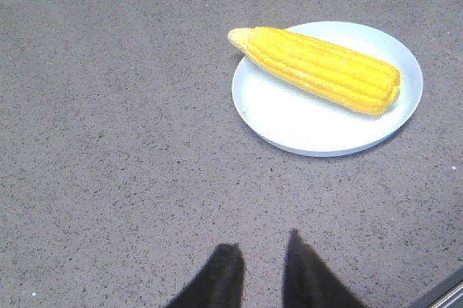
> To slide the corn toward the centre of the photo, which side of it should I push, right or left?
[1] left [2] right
2
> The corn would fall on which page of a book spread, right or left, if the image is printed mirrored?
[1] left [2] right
1
